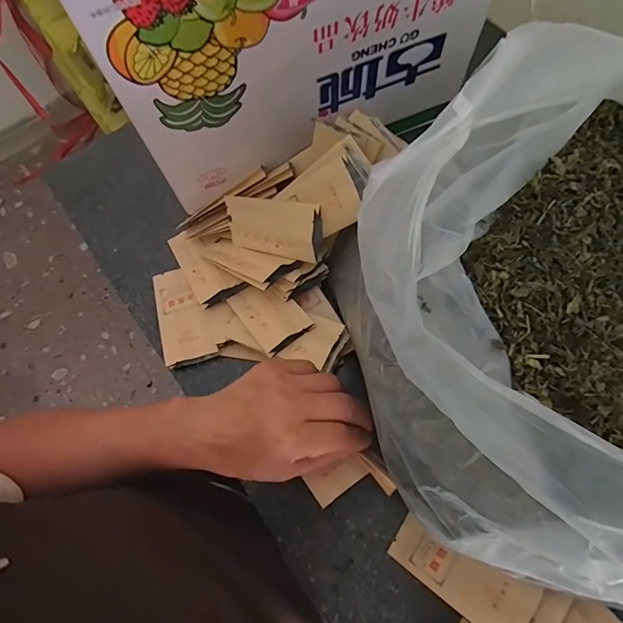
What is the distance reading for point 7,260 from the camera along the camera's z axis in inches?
53.39

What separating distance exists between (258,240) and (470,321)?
23.2cm

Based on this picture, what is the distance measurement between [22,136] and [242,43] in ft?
5.238

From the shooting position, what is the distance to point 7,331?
1.274 m

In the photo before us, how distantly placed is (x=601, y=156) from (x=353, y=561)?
360 mm

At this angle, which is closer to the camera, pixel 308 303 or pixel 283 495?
pixel 283 495

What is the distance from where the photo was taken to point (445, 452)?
0.826 ft

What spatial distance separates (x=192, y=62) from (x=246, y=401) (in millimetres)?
260

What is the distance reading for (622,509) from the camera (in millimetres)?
187

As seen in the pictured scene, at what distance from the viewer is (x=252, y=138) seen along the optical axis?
1.387ft

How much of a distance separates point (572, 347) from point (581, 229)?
0.237 feet

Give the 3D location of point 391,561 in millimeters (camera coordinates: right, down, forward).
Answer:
(68, 212, 347)

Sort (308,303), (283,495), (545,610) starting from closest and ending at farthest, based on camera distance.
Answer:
(545,610), (283,495), (308,303)

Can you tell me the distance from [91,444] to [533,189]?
0.368m

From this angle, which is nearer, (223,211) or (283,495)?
(283,495)

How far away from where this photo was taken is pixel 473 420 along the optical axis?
0.734 ft

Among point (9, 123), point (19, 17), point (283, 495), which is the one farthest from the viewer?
point (9, 123)

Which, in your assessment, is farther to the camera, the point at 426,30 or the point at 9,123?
the point at 9,123

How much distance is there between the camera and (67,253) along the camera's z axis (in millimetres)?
1343

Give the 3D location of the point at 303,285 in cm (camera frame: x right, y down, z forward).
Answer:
(-0.7, -2.6, 39.6)

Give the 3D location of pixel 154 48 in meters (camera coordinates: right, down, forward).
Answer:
(-0.112, -0.188, 0.291)

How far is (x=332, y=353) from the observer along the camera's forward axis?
366mm

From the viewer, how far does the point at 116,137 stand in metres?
0.519
